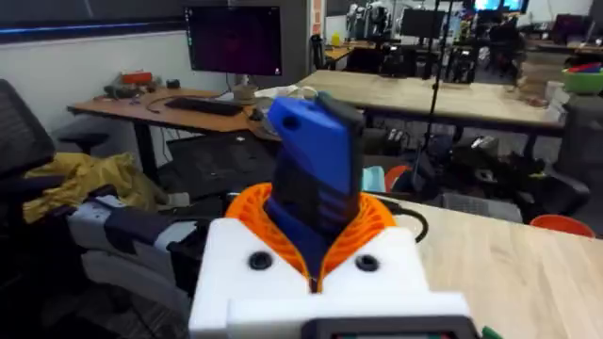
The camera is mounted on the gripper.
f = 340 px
**Question:** Let me know how far beyond point 233,123 point 182,36 sits along the viewing direction.
**Answer:** 1.00 meters

**Question:** I'm trying to figure out if point 89,240 or point 183,16 is closer to the camera. Which?
**Answer:** Point 89,240

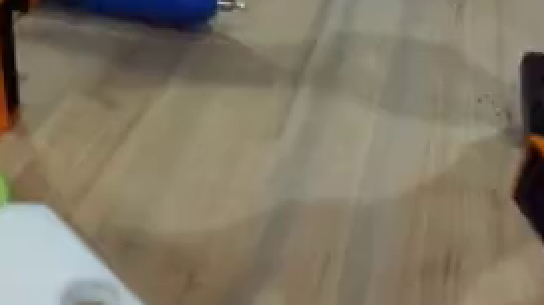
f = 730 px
**Question:** Let me know how far beyond point 253,115 point 370,17 sits along the viewing direction.
**Answer:** 0.14 meters

**Question:** I'm trying to figure out if point 316,27 or point 472,205 is closer to the camera. Which?
**Answer:** Point 472,205

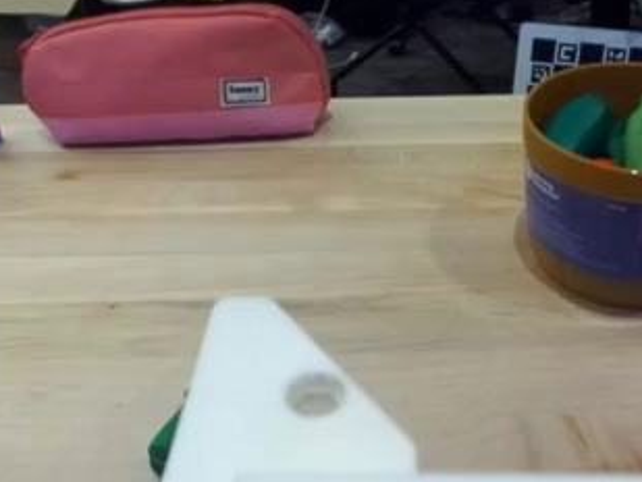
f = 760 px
**Question:** Let me know how far beyond point 154,302 point 123,113 sits along the viewing direction.
**Answer:** 0.15 meters

**Question:** I'm trying to figure out if point 125,223 or point 59,474 is closer to the camera. Which?
**Answer:** Point 59,474

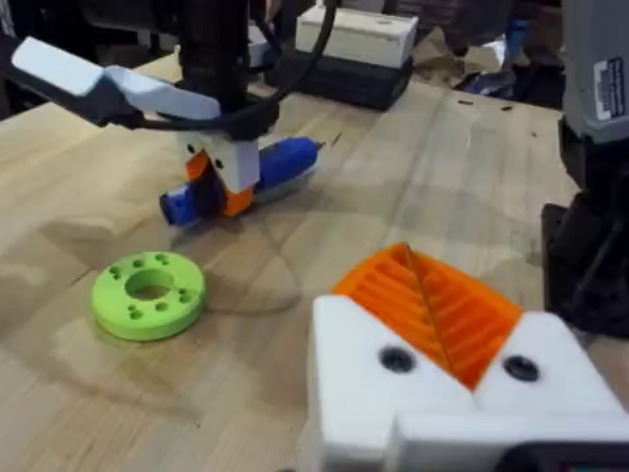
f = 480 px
**Question:** Let me know how far beyond point 581,87 point 366,33 sits along the viewing direction.
**Answer:** 0.41 meters

**Question:** I'm trying to figure out if point 129,429 or point 245,146 is closer to the camera. Which?
**Answer:** Point 129,429

